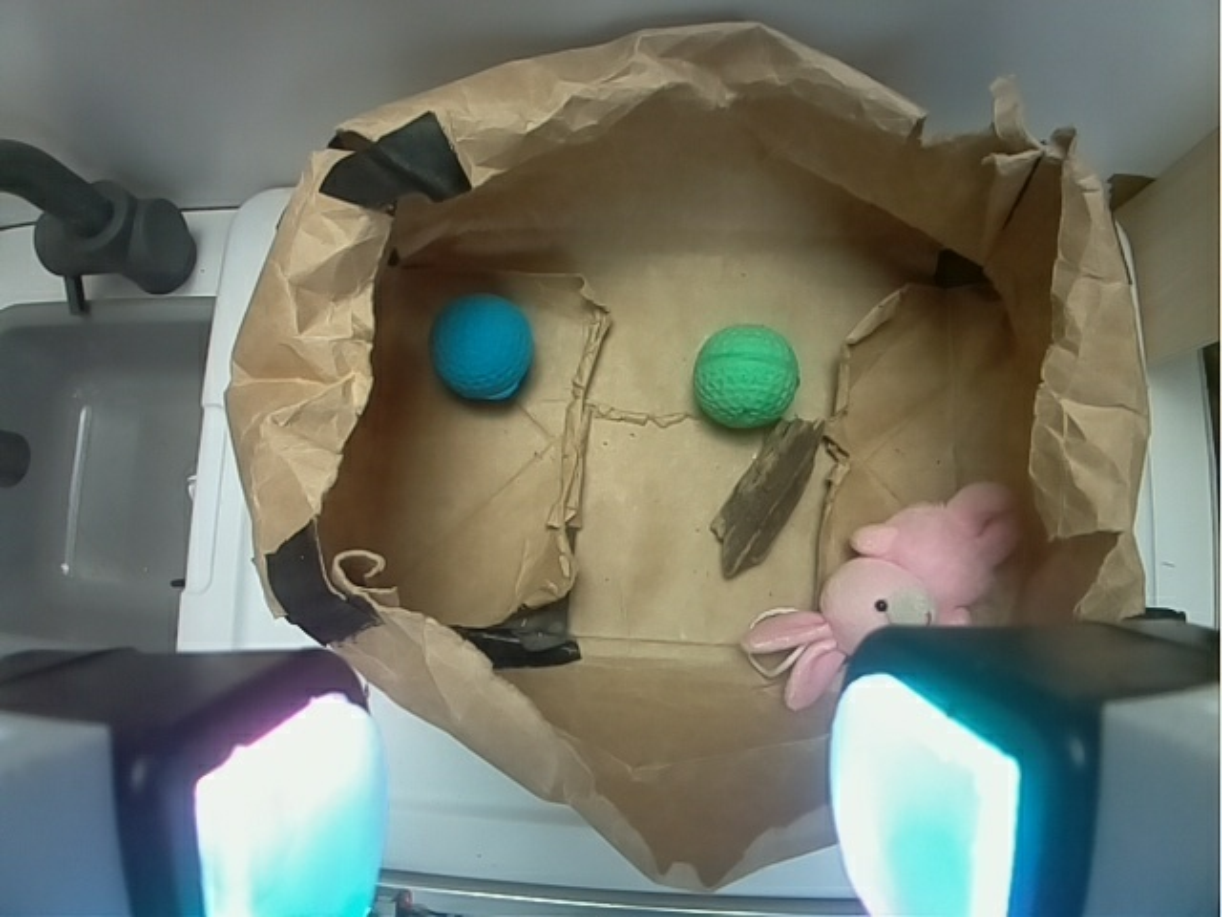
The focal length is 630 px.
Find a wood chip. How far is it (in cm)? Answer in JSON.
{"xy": [768, 493], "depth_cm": 25.1}
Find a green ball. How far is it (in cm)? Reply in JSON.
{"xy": [743, 375], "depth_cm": 23.5}
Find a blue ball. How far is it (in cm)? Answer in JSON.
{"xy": [482, 346], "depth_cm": 24.3}
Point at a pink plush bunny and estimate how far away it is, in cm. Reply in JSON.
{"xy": [905, 585], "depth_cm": 22.1}
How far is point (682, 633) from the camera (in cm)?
25.8
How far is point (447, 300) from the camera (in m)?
0.28
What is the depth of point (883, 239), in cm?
25.9
